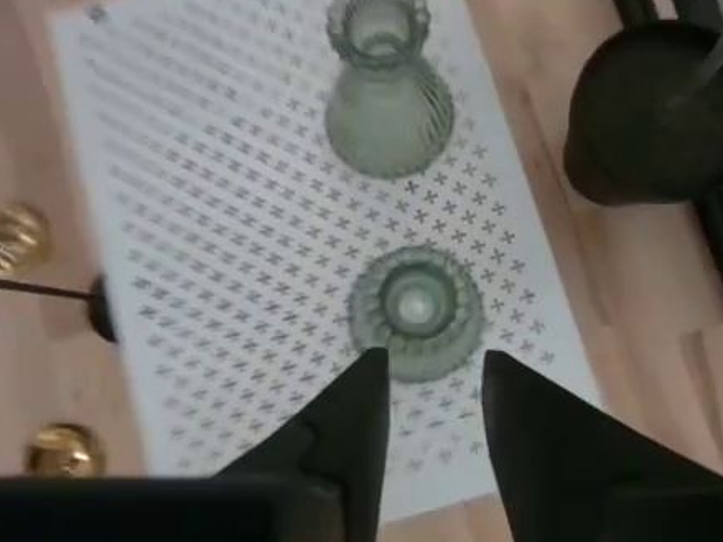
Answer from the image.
Query: How far apart, point to point, are the spot at pixel (519, 327) and the spot at pixel (527, 295) in m? Just the number.
Result: 0.016
Query: The spot at pixel (527, 295) or the spot at pixel (702, 50), which one's closer?
Result: spot at pixel (527, 295)
Query: How far would I have to move to get from the spot at pixel (702, 50) to the spot at pixel (653, 88) in a straight line in m? Just the number.
Result: 0.039
Query: Kindly provide the distance between the spot at pixel (532, 7) and the spot at pixel (236, 425). Use m. Just the number.
Result: 0.406
